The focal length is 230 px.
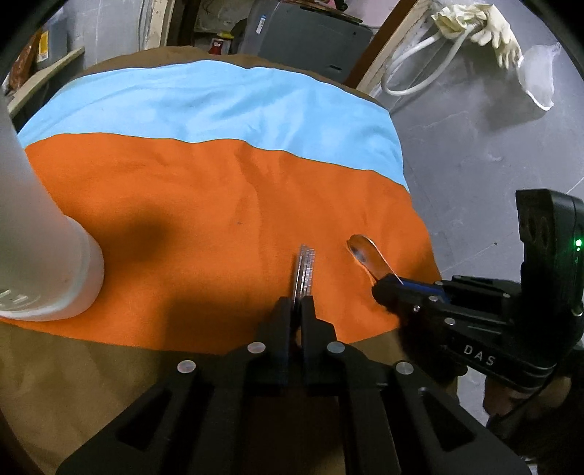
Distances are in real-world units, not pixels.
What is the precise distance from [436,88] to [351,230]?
2.360ft

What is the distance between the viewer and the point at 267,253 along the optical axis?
0.138 m

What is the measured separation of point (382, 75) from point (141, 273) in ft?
2.758

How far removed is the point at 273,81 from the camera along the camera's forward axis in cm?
20.4

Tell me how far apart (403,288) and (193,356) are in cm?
14.2

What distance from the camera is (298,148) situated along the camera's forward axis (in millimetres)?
190

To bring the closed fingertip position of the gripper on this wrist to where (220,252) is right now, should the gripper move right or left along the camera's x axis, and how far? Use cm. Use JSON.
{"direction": "left", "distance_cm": 4.2}

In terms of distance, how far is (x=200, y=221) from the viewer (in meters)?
0.130

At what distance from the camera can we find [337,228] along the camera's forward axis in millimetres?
171

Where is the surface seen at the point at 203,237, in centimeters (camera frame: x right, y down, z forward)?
(-5.4, -0.6, 12.7)

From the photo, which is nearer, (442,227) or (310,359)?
(310,359)

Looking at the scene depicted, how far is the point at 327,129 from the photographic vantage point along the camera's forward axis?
0.212 m

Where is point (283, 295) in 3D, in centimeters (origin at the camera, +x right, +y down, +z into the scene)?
(-0.6, 2.9, 13.1)

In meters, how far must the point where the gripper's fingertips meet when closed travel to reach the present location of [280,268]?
0.024

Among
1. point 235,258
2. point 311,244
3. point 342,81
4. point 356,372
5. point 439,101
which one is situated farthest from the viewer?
point 342,81

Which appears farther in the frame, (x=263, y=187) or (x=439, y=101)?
(x=439, y=101)

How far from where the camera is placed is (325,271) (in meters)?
0.149

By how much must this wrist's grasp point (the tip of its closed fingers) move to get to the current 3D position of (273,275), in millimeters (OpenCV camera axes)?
(-12, -18, 3)

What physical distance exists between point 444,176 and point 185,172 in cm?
67.9

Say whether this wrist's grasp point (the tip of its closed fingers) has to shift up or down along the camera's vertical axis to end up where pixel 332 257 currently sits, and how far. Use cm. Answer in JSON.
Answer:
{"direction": "up", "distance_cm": 2.7}

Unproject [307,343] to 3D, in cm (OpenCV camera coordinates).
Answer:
(0.6, 4.0, 8.6)

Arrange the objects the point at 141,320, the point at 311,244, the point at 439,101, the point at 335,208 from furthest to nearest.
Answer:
the point at 439,101 → the point at 335,208 → the point at 311,244 → the point at 141,320

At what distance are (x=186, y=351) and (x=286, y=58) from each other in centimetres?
109.0

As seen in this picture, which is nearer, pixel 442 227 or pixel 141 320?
pixel 141 320

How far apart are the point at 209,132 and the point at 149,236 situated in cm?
10.1

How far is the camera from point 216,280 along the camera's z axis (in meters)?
0.119

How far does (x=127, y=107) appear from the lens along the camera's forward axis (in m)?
0.129
